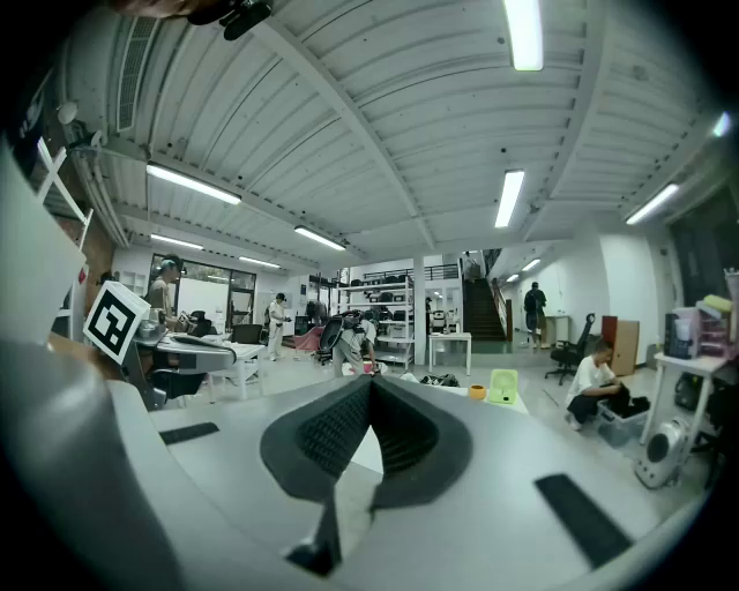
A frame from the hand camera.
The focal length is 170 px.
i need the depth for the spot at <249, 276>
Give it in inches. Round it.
The camera is 212 in from the spot at <249, 276>.
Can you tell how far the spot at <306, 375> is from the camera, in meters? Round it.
Looks like 3.04 m.
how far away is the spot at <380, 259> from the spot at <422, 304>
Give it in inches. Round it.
approx 65 in
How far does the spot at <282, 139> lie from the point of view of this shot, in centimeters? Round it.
I'd say 134 cm.
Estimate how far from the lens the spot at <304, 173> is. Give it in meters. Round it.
It's 1.90 m away.
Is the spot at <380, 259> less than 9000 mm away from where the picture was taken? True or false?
true
